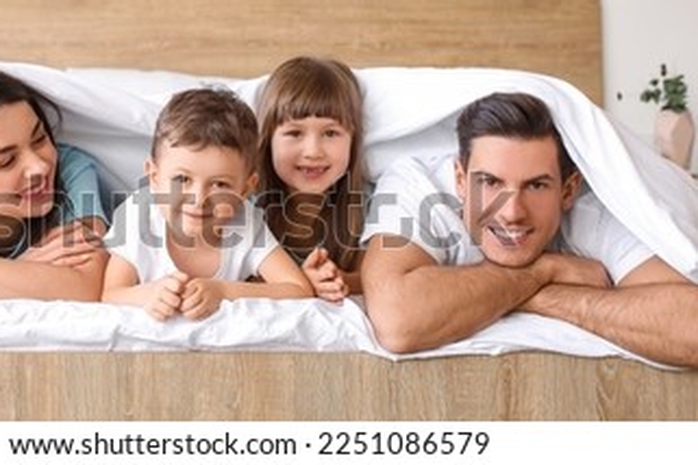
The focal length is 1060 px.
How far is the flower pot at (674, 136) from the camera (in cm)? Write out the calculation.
Edges: (687, 110), (687, 170)
Real size ≈ 14.9 cm
Apparent size = 170 - 110 = 60 px
Depth = focal length · real size / apparent size = 1060 · 14.9 / 60 = 263.2 cm
